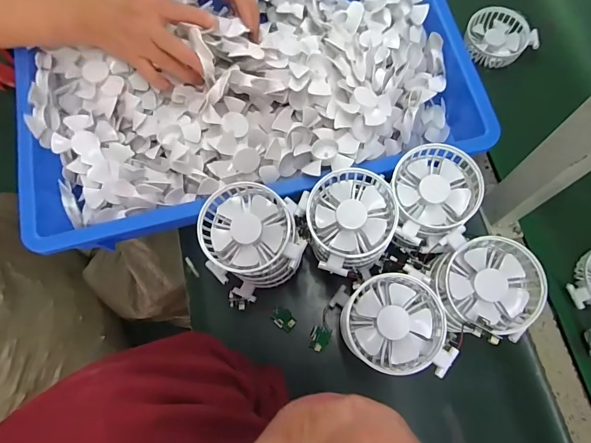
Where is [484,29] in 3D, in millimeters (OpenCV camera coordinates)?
(286, -290, 558)

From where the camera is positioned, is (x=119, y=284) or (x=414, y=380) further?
(x=119, y=284)

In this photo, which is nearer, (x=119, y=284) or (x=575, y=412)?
(x=575, y=412)

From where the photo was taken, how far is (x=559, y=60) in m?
0.524

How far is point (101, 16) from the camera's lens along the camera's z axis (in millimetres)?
451

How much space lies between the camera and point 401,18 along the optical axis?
51.5 cm

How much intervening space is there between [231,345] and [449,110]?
1.420 ft

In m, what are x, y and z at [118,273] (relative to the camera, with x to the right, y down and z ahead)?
(-0.458, 0.138, 0.974)

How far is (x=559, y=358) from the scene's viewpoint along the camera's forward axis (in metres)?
0.410

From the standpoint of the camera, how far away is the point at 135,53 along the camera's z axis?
0.465 metres

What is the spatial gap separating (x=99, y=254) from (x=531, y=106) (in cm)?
99.0

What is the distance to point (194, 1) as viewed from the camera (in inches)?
18.69

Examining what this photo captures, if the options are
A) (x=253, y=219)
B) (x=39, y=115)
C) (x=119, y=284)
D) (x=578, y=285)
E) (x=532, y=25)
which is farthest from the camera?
(x=119, y=284)

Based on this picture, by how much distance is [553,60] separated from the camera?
1.743 ft

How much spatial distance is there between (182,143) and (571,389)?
1.785 ft

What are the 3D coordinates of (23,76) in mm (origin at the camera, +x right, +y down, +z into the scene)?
(-350, -186, 507)

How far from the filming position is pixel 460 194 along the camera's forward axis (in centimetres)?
40.3

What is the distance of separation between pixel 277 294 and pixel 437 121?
1.030 ft

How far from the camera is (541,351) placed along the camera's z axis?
41.8 centimetres

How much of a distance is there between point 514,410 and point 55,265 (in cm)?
99.7

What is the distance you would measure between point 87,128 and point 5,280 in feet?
1.818

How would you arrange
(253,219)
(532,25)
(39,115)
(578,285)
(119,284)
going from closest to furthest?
1. (253,219)
2. (578,285)
3. (39,115)
4. (532,25)
5. (119,284)

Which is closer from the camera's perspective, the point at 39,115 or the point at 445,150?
the point at 445,150
